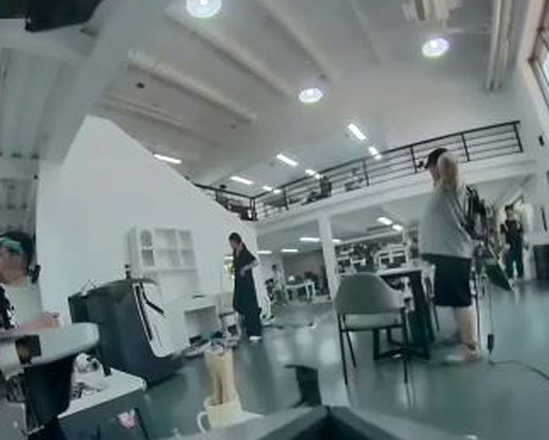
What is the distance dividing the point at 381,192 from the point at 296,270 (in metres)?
3.966

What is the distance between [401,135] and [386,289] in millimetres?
5997

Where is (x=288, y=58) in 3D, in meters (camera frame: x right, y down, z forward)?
(0.194, -4.206, 6.471)

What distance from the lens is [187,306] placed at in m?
3.612

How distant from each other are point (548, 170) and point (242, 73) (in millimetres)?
7481

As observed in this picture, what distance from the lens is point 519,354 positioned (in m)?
1.112

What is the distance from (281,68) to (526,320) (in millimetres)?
7603

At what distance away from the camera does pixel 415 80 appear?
589.6 cm

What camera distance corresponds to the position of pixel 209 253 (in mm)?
4725

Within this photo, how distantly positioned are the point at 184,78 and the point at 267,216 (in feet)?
14.398

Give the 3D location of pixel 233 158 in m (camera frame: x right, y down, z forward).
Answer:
(-1.431, -2.130, 9.256)

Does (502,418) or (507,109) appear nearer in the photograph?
(502,418)

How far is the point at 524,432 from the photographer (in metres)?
0.483

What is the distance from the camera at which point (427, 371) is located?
4.417 ft

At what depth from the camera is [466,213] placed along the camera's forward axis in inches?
59.73

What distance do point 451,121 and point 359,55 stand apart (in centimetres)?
289.0

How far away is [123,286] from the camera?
92.36 inches

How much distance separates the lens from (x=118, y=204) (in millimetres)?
3698

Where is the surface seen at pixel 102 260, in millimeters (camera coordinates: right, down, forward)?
(-2311, 438, 3251)

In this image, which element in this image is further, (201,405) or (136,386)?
(201,405)

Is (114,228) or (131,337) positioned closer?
(131,337)

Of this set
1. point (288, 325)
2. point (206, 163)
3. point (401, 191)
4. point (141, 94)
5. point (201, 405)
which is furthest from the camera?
point (206, 163)

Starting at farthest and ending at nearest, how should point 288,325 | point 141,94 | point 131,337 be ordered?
point 141,94
point 288,325
point 131,337
